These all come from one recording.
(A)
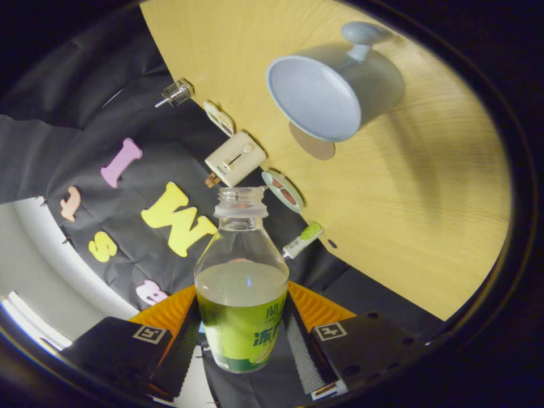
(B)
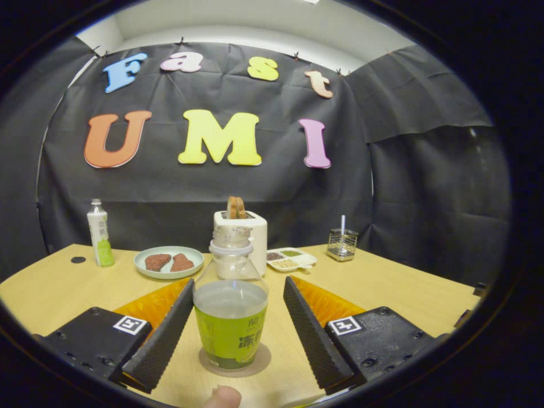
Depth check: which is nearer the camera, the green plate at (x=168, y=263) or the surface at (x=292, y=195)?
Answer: The green plate at (x=168, y=263) is nearer.
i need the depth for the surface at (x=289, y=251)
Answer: 24.1 inches or so.
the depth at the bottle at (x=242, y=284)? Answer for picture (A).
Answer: Somewhere near 3.6 inches.
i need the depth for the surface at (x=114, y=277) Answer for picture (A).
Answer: The depth is 32.2 inches.
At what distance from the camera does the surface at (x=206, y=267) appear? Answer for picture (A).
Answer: It's 3.9 inches away.
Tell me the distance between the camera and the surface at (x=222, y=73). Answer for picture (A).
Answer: Somewhere near 11.6 inches.
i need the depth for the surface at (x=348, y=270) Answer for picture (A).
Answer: Depth: 34.4 inches.
